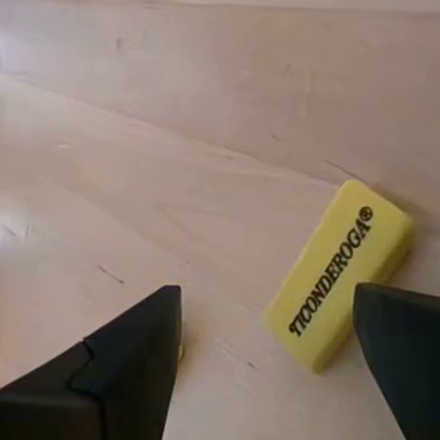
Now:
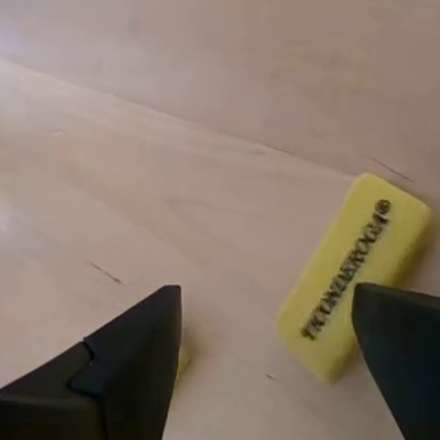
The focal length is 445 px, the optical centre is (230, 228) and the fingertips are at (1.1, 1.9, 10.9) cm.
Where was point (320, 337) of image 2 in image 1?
[305, 333]
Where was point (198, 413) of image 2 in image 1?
[196, 403]
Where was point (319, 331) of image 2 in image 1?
[305, 327]
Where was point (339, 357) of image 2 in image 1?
[323, 351]
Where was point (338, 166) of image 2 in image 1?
[304, 171]
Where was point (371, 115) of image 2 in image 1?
[331, 122]
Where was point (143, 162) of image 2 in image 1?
[138, 172]
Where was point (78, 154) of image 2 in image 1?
[82, 165]
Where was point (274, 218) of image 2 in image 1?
[254, 221]
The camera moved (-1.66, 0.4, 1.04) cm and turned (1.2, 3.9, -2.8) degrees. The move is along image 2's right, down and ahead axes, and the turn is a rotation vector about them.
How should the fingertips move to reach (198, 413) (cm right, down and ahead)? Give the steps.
In image 1: (196, 403)
Lens distortion: small
Corrected for the turn = (196, 403) rotated by (-1.2, -3.9, 2.8) degrees = (156, 413)
Shift in x = 156 − 198 = -42 px
Pixels from centre = 156 − 230 = -74 px
Depth = (focal length × move right − pixels from centre × move ahead) / shift = (445 × (-1.66) − (-74) × 1.04) / (-42) = (-738.7 − (-76.96)) / (-42) = -661.74 / (-42) = 15.8 cm
Right of the camera = (x − centre x) × depth / focal length = (198 − 230) × 15.8 / 445 = -1.1 cm
Down from the camera = (y − centre y) × depth / focal length = (413 − 228) × 15.8 / 445 = 6.6 cm
From the fingertips = (right, down, depth) − fingertips = (-1.1, 6.6, 15.8) − (1.1, 1.9, 10.9) = (-2.2, 4.7, 4.9) cm
Between the fingers? no
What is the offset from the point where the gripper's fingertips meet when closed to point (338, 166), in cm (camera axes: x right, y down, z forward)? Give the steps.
In image 1: (304, 171)
Lens distortion: small
Corrected for the turn = (304, 171) rotated by (-1.2, -3.9, 2.8) degrees = (275, 184)
Shift in x = 275 − 338 = -63 px
Pixels from centre = 275 − 230 = 45 px
Depth = (focal length × move right − pixels from centre × move ahead) / shift = (445 × (-1.66) − 45 × 1.04) / (-63) = (-738.7 − 46.8) / (-63) = -785.5 / (-63) = 12.5 cm
Right of the camera = (x − centre x) × depth / focal length = (338 − 230) × 12.5 / 445 = 3.0 cm
Down from the camera = (y − centre y) × depth / focal length = (166 − 228) × 12.5 / 445 = -1.7 cm
From the fingertips = (right, down, depth) − fingertips = (3.0, -1.7, 12.5) − (1.1, 1.9, 10.9) = (1.9, -3.6, 1.6) cm
Between the fingers? no
